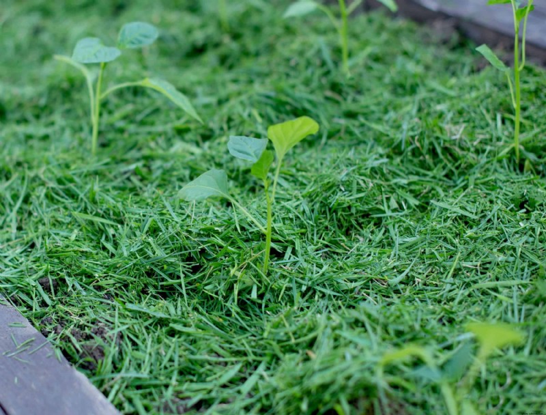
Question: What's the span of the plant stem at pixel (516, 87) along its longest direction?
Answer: Roughly 0.161 m at its longest.

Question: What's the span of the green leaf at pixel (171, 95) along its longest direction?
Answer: Roughly 0.076 m at its longest.

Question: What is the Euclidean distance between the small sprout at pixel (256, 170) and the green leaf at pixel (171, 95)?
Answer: Somewhere around 0.207 m.

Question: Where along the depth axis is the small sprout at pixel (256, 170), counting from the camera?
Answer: Close to 0.687 m.

